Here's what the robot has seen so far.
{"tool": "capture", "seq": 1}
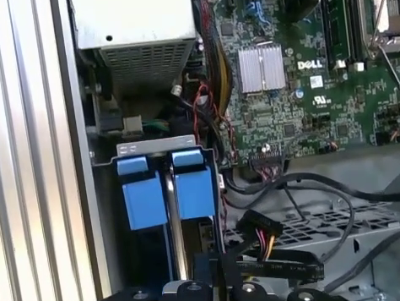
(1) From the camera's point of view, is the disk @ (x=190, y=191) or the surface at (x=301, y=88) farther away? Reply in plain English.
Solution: Checking the surface at (x=301, y=88) against the disk @ (x=190, y=191), the farther from the camera turns out to be the surface at (x=301, y=88).
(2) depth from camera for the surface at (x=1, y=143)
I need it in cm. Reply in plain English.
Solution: The image puts the surface at (x=1, y=143) at a depth of 31.8 centimetres.
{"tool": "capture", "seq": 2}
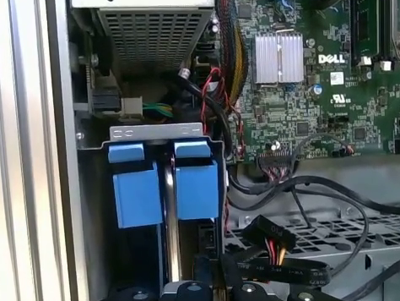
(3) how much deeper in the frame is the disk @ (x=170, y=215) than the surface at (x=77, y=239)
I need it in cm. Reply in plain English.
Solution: The disk @ (x=170, y=215) is farther from the camera than the surface at (x=77, y=239) by 2.2 centimetres.
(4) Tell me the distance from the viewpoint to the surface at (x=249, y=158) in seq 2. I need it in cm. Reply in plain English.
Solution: The surface at (x=249, y=158) in seq 2 appears at a camera distance of 30.6 centimetres.
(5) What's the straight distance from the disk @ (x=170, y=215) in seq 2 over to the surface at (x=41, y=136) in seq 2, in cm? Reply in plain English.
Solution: A string stretched from the disk @ (x=170, y=215) in seq 2 to the surface at (x=41, y=136) in seq 2 would measure 19.0 centimetres.
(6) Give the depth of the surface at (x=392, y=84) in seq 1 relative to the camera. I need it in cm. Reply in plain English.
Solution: The range from the camera to the surface at (x=392, y=84) in seq 1 is 36.1 centimetres.
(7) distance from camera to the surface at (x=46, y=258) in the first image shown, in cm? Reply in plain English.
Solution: The range from the camera to the surface at (x=46, y=258) in the first image shown is 32.4 centimetres.
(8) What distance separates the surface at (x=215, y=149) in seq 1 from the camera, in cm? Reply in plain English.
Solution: Relative to the camera, the surface at (x=215, y=149) in seq 1 sits at a depth of 28.0 centimetres.
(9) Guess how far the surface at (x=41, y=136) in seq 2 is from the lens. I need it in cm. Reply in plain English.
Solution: Seen from the camera, the surface at (x=41, y=136) in seq 2 lies at a depth of 29.8 centimetres.
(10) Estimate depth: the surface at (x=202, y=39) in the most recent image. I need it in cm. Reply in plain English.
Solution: The camera sees the surface at (x=202, y=39) in the most recent image at a depth of 29.7 centimetres.
